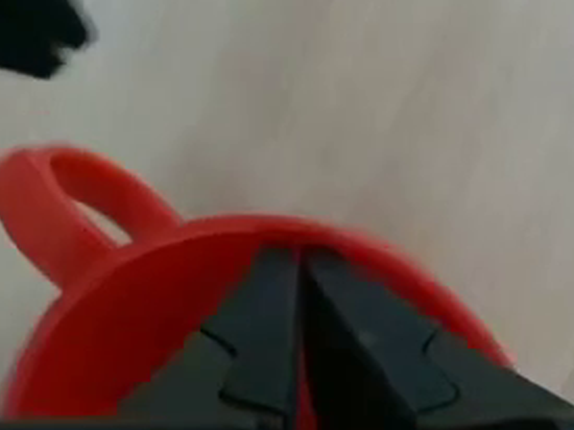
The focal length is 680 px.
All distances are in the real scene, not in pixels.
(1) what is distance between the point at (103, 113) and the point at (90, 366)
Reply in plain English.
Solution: The vector from the point at (103, 113) to the point at (90, 366) has a length of 11.1 centimetres.
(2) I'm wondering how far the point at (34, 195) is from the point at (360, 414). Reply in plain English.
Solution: The estimated distance from the point at (34, 195) to the point at (360, 414) is 6.7 centimetres.
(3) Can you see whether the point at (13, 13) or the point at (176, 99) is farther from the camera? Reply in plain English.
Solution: Given the point at (13, 13) and the point at (176, 99), the farther one from the lens is the point at (176, 99).
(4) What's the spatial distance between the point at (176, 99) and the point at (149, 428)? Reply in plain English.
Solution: The point at (176, 99) and the point at (149, 428) sit about 17.3 centimetres from each other.
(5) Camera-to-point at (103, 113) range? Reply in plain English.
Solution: The camera sees the point at (103, 113) at a depth of 20.5 centimetres.
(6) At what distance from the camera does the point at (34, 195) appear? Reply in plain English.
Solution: Seen from the camera, the point at (34, 195) lies at a depth of 11.4 centimetres.
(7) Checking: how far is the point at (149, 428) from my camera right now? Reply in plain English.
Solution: The point at (149, 428) lies at roughly 3.6 centimetres from the camera.
